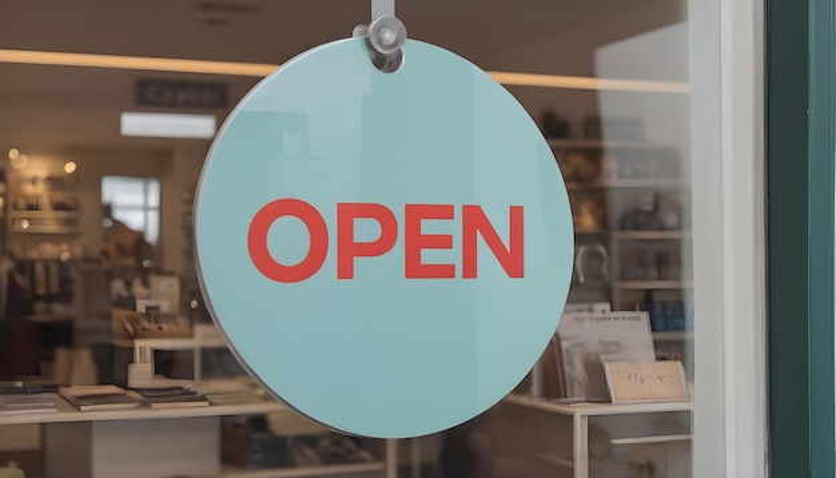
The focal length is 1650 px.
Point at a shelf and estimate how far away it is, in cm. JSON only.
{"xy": [596, 406], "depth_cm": 439.9}
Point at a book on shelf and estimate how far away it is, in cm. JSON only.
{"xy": [598, 350], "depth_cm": 435.7}
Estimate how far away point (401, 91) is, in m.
3.29
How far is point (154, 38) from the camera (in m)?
5.93
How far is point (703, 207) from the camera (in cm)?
409.4
